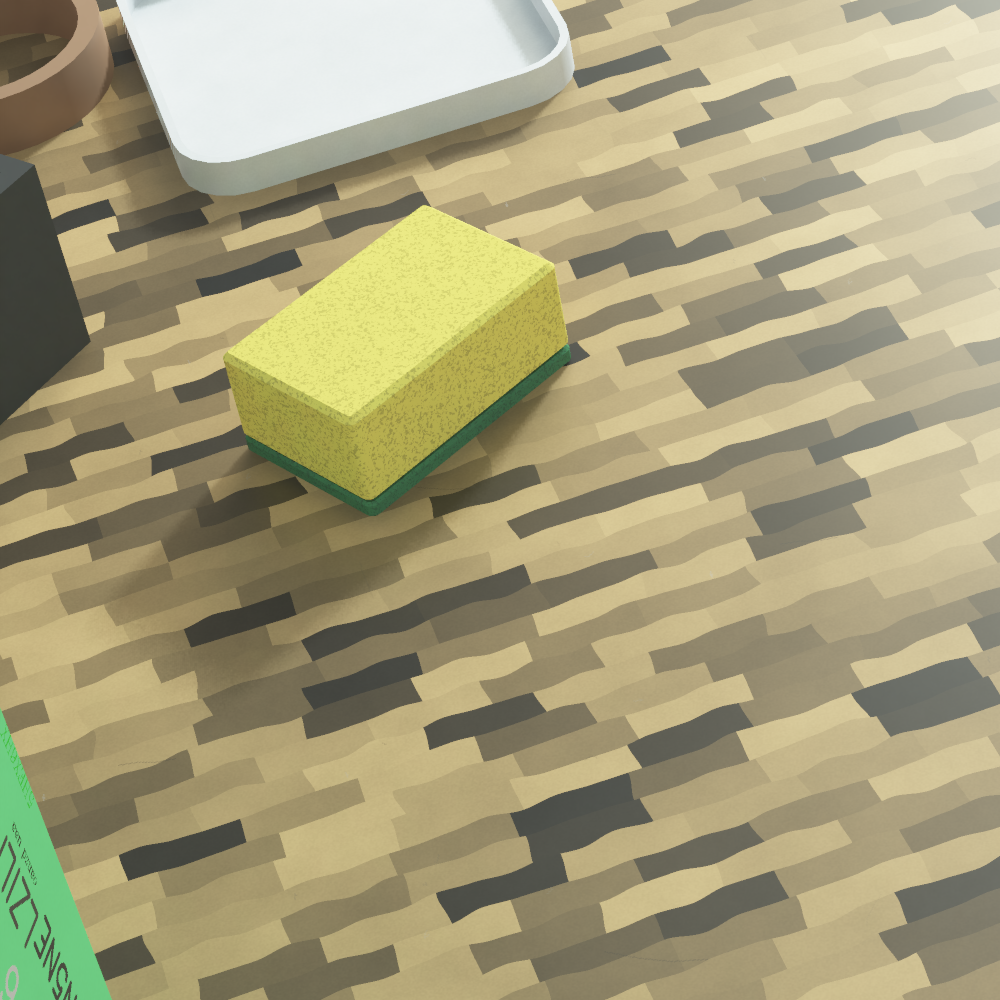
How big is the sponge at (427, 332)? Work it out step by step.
Actual size ≈ 10.6 cm
Opposite edges: (269, 459), (528, 252)
Size in the image = √((528 - 269)² + (459 - 252)²) = 332 px
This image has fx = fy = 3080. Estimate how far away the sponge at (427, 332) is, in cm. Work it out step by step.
Depth = focal length × actual size / size in the image = 3080 × 10.6 / 332 = 98.3 cm
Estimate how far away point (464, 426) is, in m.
0.980
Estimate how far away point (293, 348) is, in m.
0.967
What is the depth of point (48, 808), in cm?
89.2
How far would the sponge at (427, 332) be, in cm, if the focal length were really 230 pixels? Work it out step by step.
Depth = focal length × actual size / size in the image = 230 × 10.6 / 332 = 7.3 cm
